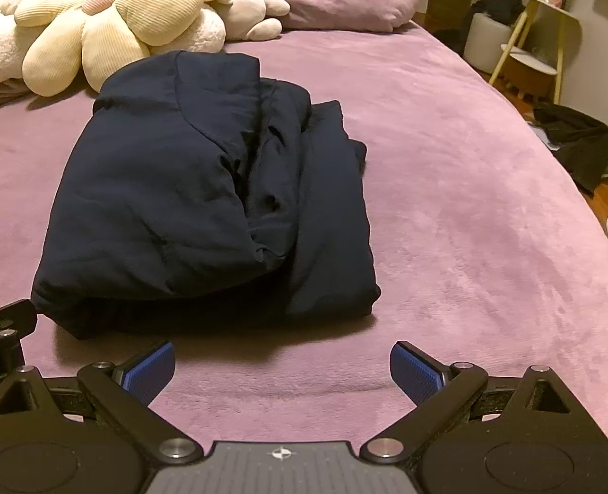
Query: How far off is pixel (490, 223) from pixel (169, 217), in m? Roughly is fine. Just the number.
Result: 0.32
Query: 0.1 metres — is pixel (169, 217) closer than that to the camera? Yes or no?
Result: no
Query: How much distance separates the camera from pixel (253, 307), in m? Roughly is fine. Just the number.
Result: 0.24
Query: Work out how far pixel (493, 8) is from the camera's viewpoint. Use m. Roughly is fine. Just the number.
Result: 1.69
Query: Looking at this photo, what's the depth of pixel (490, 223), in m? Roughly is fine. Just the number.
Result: 0.34
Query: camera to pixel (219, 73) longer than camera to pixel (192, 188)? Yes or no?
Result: yes
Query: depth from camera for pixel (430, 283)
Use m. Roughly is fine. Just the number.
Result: 0.30
